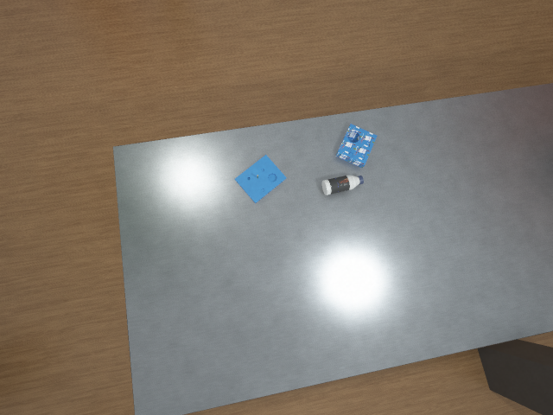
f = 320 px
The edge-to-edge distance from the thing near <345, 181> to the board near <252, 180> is 0.12 m.
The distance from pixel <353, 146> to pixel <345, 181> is 0.15 m.
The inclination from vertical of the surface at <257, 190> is 89 deg.
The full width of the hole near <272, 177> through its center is 0.03 m.
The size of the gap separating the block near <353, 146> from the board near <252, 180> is 0.20 m.
